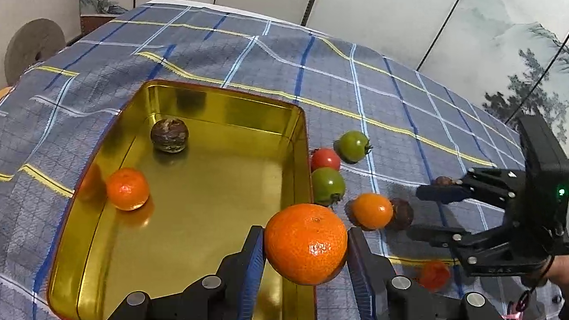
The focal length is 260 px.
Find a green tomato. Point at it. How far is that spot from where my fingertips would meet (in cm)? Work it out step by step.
Where the fingertips would meet: at (303, 233), depth ≈ 13.1 cm
Green tomato: at (328, 182), depth ≈ 23.5 cm
Forward = object depth - fingertip depth = 23.5 - 13.1 = 10.4 cm
Right of the fingertips ≈ 2.2 cm
Down from the fingertips ≈ -2.0 cm
Straight-line distance = sqrt(forward^2 + right^2 + down^2) = sqrt(10.4^2 + 2.2^2 + (-2.0)^2) = 10.8 cm
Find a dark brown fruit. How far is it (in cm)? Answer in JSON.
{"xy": [169, 135], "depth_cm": 21.8}
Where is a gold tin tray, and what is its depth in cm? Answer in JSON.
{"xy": [241, 167], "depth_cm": 25.3}
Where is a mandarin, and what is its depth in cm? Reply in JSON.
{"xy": [304, 237], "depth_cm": 10.1}
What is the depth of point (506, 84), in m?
0.791
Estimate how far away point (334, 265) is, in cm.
10.1
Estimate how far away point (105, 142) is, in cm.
16.6
